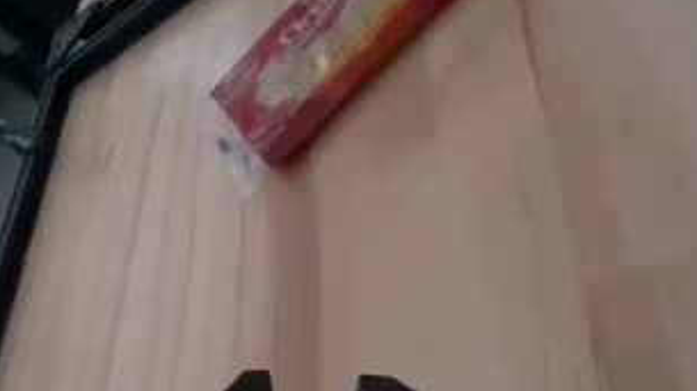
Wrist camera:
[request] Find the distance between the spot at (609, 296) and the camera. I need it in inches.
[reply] ~10.2 inches
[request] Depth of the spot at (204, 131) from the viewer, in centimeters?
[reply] ~48.2 centimeters
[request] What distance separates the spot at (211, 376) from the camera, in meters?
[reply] ~0.349 meters
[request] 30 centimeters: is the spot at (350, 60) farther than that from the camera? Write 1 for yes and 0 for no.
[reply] 1
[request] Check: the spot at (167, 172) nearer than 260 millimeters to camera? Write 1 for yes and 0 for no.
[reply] 0
